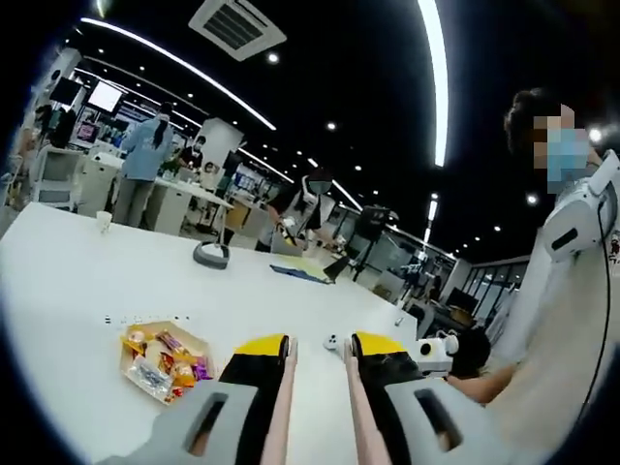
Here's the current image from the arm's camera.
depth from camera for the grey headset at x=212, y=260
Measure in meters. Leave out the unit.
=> 0.79
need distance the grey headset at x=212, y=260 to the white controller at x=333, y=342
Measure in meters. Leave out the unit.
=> 0.59
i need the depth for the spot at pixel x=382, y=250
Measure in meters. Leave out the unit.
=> 5.72
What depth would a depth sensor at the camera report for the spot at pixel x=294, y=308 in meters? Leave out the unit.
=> 0.83
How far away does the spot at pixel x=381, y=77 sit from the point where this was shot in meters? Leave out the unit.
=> 1.70
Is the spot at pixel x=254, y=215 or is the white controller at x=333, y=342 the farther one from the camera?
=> spot at pixel x=254, y=215
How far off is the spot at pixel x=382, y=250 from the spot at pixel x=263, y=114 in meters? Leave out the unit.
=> 4.66
